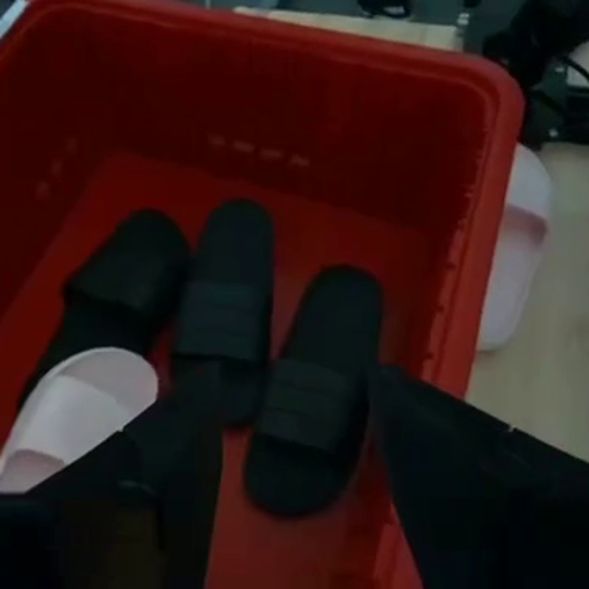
### Suppose the image were accidentally flipped horizontally. Would the pink slide near <92, 393> then show up to the left or right of the ribbed black slide near <303, 455>?
A) left B) right
B

### To drag the pink slide near <92, 393> toward the centre of the photo, which way should it be pulled, left or right?
A) left B) right
B

